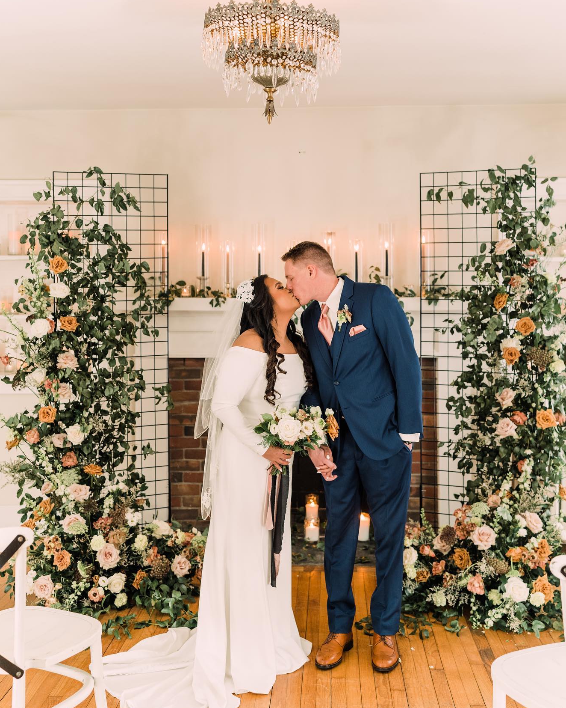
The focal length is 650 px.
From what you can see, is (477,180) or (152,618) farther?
(477,180)

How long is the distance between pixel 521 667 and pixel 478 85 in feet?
10.3

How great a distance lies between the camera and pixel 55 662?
2052 mm

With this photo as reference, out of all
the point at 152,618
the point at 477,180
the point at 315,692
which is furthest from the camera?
the point at 477,180

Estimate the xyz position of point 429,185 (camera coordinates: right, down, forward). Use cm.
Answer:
(97, -112, 425)

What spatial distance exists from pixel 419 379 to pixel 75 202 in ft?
6.80

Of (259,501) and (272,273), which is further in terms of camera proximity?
(272,273)

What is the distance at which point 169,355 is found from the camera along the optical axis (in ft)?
14.4

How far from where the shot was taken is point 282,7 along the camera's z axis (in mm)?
2373

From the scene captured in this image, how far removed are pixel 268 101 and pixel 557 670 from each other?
7.73 feet

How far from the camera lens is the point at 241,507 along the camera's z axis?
2.74 m

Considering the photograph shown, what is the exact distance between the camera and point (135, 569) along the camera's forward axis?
3.64 m

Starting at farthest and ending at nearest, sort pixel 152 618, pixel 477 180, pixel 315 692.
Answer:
pixel 477 180 → pixel 152 618 → pixel 315 692

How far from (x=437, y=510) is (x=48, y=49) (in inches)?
139

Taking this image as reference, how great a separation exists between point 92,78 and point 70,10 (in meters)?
0.90

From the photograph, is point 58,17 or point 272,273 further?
point 272,273

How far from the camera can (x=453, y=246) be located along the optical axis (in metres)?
4.29

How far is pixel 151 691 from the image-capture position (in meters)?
2.67

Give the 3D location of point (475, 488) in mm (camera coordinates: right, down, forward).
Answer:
(1040, 725, 3494)

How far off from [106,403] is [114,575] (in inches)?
41.8

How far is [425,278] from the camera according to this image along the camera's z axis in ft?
13.9

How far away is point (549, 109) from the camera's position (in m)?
4.14

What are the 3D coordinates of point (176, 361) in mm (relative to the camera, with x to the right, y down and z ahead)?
(-736, 48, 4496)
